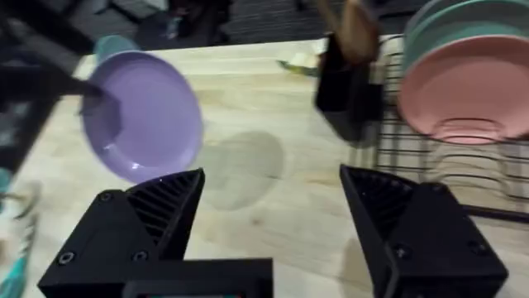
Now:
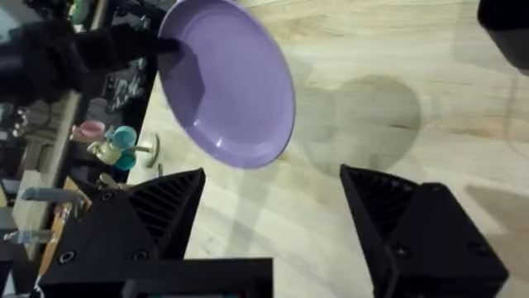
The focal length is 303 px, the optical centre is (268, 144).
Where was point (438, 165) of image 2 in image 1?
[299, 205]
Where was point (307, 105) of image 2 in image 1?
[204, 159]
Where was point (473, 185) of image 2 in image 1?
[320, 218]
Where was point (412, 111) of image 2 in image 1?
[282, 165]
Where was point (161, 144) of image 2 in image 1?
[41, 192]
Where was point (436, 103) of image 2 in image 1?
[298, 161]
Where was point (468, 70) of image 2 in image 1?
[317, 140]
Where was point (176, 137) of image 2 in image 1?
[62, 186]
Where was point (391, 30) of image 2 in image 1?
[271, 108]
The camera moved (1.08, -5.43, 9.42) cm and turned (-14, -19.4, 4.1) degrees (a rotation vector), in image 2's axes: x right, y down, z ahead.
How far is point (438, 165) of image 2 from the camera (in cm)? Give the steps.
Same point in image 1: (299, 205)
Lens distortion: small
Without the rotation = (299, 205) rotated by (14, 19.4, -4.1) degrees = (412, 125)
Shift in y = 125 - 165 = -40 px
Pixels from centre = 125 - 144 = -19 px
Depth = (focal length · move down - pixels from centre · move ahead) / shift = (303 · (-5.43) - (-19) · 9.42) / (-40) = (-1645.29 - (-178.98)) / (-40) = -1466.31 / (-40) = 36.7 cm
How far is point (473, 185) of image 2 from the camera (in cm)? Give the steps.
Same point in image 1: (320, 218)
Lens distortion: small
Without the rotation = (320, 218) rotated by (14, 19.4, -4.1) degrees = (437, 138)
Shift in y = 138 - 185 = -47 px
Pixels from centre = 138 - 144 = -6 px
Depth = (focal length · move down - pixels from centre · move ahead) / shift = (303 · (-5.43) - (-6) · 9.42) / (-47) = (-1645.29 - (-56.52)) / (-47) = -1588.77 / (-47) = 33.8 cm
